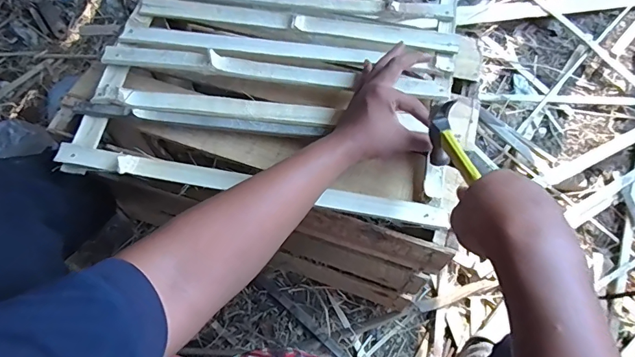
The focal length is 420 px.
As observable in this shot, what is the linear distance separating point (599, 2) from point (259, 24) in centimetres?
96.4

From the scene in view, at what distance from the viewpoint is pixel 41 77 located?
98.8cm

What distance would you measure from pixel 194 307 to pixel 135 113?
32.5 cm

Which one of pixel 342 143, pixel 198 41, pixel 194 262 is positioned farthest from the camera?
pixel 198 41

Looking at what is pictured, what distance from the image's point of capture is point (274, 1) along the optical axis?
65.5 centimetres

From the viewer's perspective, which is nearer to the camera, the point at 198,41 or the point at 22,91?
the point at 198,41

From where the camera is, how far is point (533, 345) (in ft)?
0.847

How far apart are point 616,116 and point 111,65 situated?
3.486 feet

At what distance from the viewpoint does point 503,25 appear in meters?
1.117

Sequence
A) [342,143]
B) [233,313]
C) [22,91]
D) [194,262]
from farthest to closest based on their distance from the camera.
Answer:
[22,91]
[233,313]
[342,143]
[194,262]

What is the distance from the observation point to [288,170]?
0.454 metres

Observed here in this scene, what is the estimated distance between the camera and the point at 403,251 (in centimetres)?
56.7

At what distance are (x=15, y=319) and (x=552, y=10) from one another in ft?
4.155

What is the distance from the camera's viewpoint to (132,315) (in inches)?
11.82

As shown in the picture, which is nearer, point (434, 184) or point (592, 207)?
point (434, 184)

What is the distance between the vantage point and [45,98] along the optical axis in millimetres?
984

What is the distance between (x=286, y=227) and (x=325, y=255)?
0.920ft

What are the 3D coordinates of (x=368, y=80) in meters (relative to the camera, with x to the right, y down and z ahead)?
(0.065, -0.127, 0.544)

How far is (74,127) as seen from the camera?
0.600m

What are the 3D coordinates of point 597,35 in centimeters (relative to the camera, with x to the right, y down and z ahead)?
(69.5, -35.8, 107.7)

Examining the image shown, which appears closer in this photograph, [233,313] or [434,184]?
[434,184]

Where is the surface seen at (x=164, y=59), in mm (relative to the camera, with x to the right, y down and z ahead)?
(-224, -174, 597)

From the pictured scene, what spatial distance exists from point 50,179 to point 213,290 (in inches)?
12.35
